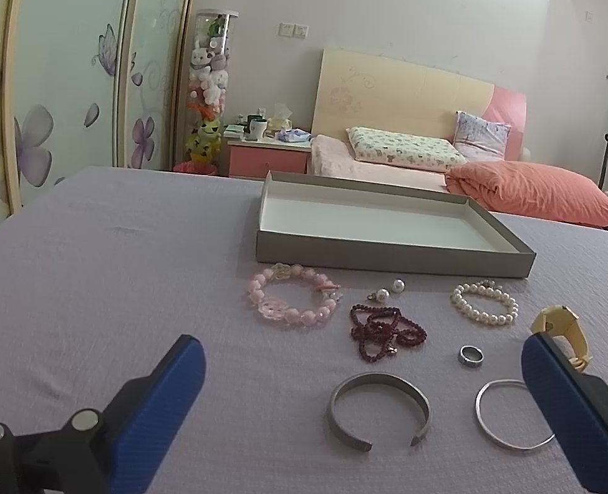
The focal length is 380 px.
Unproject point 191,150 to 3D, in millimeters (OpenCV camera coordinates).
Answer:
(-695, -573, 2201)

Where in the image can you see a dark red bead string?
(385, 330)

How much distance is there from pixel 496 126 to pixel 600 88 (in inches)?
48.89

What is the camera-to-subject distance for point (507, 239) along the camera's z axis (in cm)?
46.6

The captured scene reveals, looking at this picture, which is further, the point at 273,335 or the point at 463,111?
the point at 463,111

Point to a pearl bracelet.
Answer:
[484,302]

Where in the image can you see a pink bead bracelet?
[292, 302]

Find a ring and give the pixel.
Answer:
(470, 354)

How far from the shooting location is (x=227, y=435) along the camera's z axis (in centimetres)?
20.7

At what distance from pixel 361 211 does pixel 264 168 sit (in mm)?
1661

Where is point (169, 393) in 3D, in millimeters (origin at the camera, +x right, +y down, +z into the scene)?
(-36, 37, 90)

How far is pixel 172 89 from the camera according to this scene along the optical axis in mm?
2108

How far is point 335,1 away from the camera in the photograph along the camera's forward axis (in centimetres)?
201.2

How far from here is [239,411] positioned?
22.4cm

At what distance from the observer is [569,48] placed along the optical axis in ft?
6.96

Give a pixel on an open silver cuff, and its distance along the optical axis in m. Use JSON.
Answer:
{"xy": [380, 412], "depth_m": 0.233}

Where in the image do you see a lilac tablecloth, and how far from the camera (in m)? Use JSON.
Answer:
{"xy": [117, 276], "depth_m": 0.335}

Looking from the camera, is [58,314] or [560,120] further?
[560,120]

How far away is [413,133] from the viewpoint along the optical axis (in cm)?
233.2

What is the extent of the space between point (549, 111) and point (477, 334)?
2.87 meters

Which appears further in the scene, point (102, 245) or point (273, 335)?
point (102, 245)

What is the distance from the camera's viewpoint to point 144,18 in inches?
55.82

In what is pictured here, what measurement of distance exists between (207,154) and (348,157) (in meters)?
0.84
